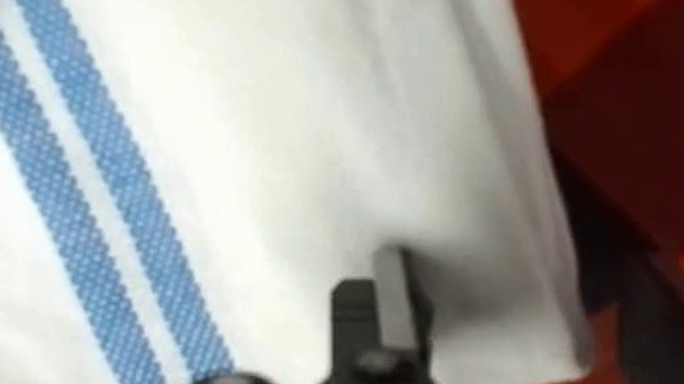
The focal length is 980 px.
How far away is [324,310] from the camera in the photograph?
0.593 ft

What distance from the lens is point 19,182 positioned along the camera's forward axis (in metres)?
0.189

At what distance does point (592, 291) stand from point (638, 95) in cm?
4.4

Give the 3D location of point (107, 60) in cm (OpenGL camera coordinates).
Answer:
(-4.1, 2.3, -17.2)

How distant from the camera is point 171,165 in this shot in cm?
17.8

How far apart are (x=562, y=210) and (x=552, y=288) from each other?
14 mm

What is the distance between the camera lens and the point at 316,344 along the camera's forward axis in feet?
0.605

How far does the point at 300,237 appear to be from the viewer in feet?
0.575

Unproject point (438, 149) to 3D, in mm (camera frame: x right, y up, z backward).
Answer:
(16, 7, -164)

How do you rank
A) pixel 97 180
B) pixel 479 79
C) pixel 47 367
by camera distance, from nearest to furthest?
pixel 479 79, pixel 97 180, pixel 47 367

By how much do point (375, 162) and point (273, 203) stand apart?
0.069 feet

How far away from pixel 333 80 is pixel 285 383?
6.4 cm

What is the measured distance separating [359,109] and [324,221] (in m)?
0.022

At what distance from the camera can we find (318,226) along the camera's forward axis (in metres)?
0.173

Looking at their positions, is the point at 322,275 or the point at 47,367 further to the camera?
the point at 47,367

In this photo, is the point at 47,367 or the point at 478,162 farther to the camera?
the point at 47,367

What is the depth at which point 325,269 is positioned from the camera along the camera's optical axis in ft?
0.579

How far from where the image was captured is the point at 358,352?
0.434 ft

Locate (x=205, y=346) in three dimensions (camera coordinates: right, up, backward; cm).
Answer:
(-2.7, -3.1, -19.4)

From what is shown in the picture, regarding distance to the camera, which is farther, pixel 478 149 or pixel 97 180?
pixel 97 180

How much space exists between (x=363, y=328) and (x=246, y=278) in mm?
42

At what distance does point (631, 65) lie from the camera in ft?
0.555

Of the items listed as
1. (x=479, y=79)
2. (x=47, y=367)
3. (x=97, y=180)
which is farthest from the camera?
(x=47, y=367)
